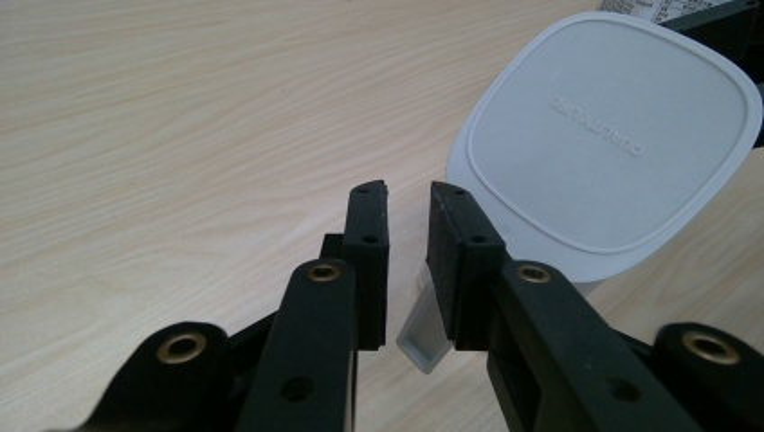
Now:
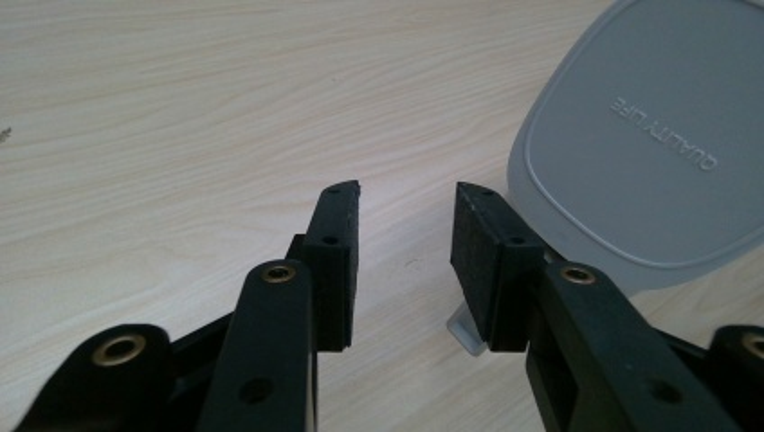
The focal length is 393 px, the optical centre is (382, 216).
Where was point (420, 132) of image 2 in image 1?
[373, 138]
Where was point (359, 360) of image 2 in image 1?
hidden
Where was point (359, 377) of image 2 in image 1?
hidden
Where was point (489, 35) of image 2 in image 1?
[443, 33]
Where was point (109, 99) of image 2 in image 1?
[40, 128]
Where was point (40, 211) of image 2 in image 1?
out of view
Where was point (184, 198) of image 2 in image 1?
[123, 228]
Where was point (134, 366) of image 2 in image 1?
on the gripper
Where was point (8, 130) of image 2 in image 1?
out of view
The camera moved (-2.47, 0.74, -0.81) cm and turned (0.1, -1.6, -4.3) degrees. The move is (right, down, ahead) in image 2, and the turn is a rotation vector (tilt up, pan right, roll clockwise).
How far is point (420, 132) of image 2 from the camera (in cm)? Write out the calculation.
Match in image 1: (373, 138)
Lens distortion: small
With the camera's turn undone = (373, 138) rotated by (-0.1, 1.6, 4.3) degrees = (390, 139)
Shift in x = 390 - 420 = -30 px
Pixels from centre = 390 - 382 = 8 px
Depth = (focal length * move right - pixels from centre * move ahead) / shift = (393 * (-2.47) - 8 * (-0.81)) / (-30) = (-970.71 - (-6.48)) / (-30) = -964.23 / (-30) = 32.1 cm
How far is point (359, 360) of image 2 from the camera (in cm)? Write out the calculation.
Match in image 1: hidden, so can't triangulate
Estimated depth ≈ 20.5 cm
